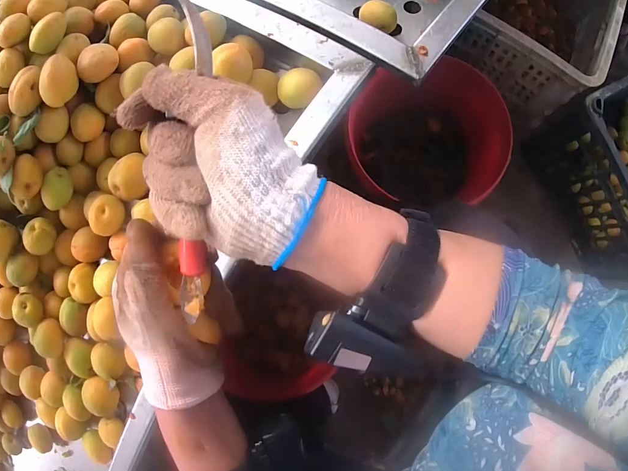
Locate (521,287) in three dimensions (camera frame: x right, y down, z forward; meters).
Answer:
(0.123, 0.030, 0.198)

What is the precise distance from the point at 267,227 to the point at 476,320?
0.129 metres

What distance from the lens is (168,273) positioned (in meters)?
0.236

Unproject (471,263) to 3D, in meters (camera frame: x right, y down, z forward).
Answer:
(0.091, 0.016, 0.203)

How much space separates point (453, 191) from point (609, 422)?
579 mm

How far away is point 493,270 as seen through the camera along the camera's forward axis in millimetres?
203

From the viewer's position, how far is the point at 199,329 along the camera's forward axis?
9.22 inches

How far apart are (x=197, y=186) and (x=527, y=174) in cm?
75.0

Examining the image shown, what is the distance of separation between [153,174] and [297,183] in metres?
0.088

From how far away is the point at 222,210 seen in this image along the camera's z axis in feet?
0.642

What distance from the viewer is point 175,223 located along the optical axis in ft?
0.663

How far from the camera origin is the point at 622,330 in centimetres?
14.9

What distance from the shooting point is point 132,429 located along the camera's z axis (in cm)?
32.6

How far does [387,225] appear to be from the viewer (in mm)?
204

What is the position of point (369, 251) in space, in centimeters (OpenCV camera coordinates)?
(3.0, 0.9, 19.9)

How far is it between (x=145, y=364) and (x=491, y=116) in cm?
57.0

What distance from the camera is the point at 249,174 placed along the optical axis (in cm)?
18.4

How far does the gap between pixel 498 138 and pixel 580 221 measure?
320 mm
